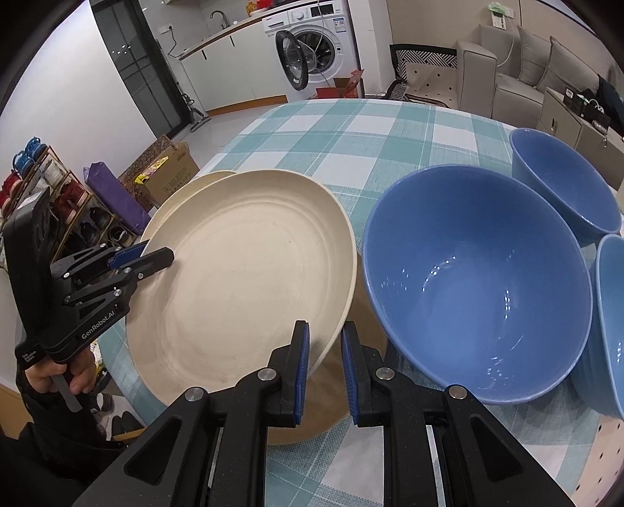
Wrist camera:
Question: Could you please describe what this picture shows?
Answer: Black grippers are working around cream and tan plates beside blue bowls on a checked tablecloth, with a washing machine and a sofa in the background.

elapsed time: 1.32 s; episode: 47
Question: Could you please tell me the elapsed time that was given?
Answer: The elapsed time given was 1.32 s.

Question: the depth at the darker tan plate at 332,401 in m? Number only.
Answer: 0.148

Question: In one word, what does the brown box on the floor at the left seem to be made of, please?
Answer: Cardboard

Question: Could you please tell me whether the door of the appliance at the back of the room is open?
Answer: Yes, it is open.

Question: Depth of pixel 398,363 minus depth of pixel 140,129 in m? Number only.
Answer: -0.886

